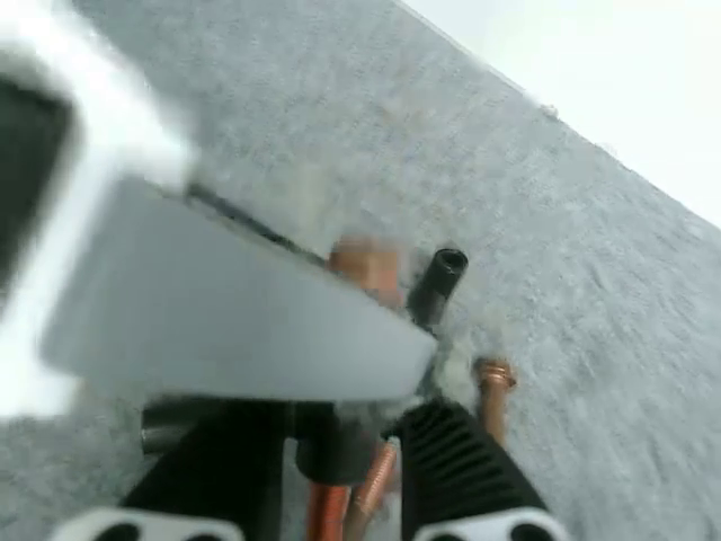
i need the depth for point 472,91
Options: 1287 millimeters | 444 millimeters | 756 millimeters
444 millimeters

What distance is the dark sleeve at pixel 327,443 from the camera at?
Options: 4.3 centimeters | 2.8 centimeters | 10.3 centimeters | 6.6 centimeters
10.3 centimeters

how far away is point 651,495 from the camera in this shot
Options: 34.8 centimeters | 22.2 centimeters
22.2 centimeters

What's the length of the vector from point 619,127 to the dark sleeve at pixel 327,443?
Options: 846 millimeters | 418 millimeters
418 millimeters

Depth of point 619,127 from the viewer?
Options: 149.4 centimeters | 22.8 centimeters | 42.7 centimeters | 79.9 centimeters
42.7 centimeters

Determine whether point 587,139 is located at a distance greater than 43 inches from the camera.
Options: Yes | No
No

